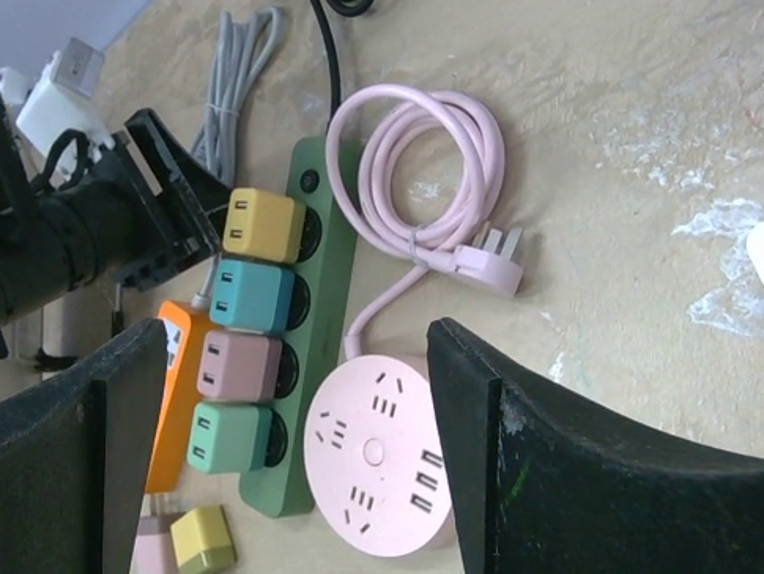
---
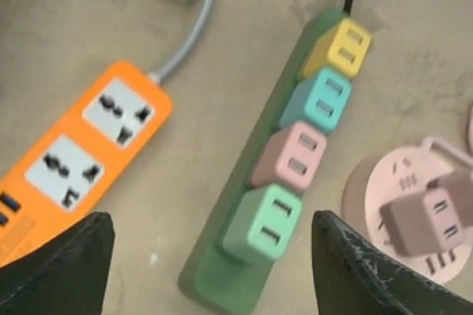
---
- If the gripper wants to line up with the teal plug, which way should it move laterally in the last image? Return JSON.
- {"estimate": "right"}
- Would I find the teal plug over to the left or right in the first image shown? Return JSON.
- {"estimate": "left"}
